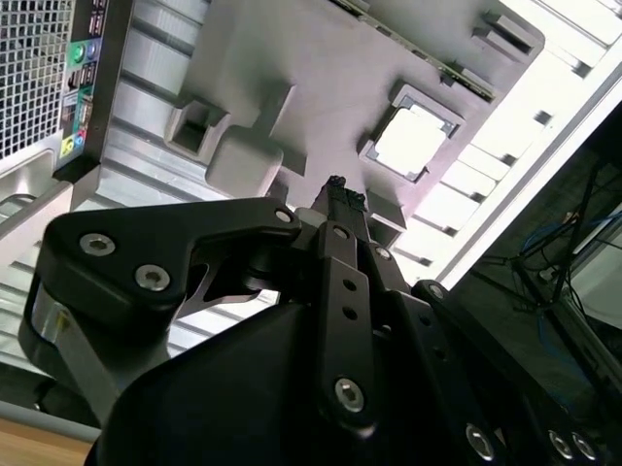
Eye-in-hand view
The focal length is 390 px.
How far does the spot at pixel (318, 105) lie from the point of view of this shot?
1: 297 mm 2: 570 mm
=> 1
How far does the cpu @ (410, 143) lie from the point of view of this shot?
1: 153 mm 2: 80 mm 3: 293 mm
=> 3
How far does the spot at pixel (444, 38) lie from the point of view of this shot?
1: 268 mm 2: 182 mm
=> 1
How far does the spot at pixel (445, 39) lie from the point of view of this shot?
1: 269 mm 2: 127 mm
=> 1
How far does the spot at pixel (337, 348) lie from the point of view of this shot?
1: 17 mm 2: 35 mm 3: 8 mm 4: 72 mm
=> 4
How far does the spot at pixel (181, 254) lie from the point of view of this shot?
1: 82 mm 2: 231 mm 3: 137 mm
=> 1
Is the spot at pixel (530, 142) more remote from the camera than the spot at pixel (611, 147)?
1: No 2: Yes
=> 1
